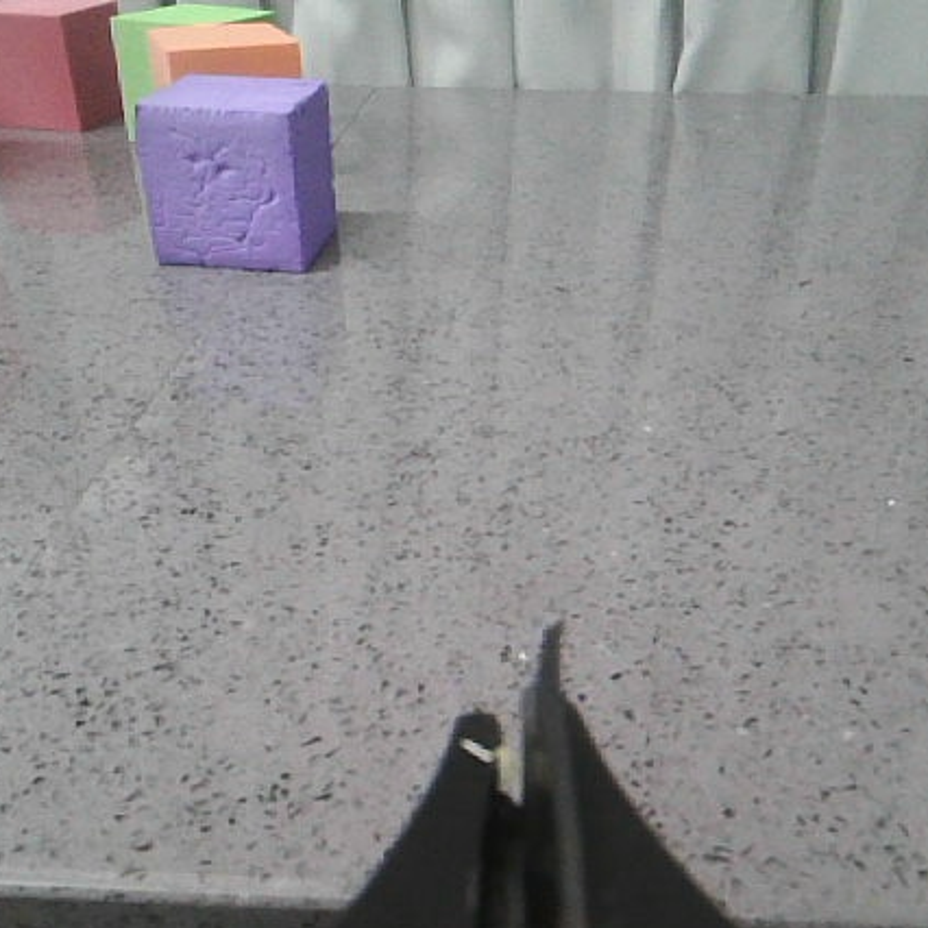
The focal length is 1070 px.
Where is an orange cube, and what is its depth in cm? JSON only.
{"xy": [234, 49], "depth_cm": 48.4}
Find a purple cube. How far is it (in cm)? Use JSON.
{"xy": [234, 147], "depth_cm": 39.5}
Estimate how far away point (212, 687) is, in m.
0.219
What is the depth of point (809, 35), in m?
0.696
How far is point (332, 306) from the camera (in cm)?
39.1
